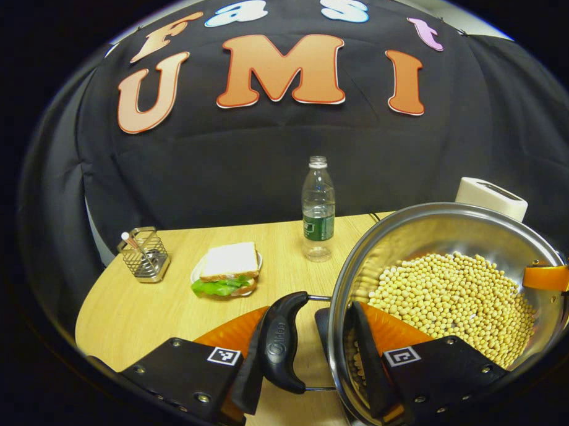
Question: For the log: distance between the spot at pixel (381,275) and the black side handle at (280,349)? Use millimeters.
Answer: 134

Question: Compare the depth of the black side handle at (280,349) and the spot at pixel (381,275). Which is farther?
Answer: spot at pixel (381,275)

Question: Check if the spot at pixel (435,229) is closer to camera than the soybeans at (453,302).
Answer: No.

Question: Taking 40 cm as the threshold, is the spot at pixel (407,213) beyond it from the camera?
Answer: No.

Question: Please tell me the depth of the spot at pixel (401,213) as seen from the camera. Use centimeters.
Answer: 16.4

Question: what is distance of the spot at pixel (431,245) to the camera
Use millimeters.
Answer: 179

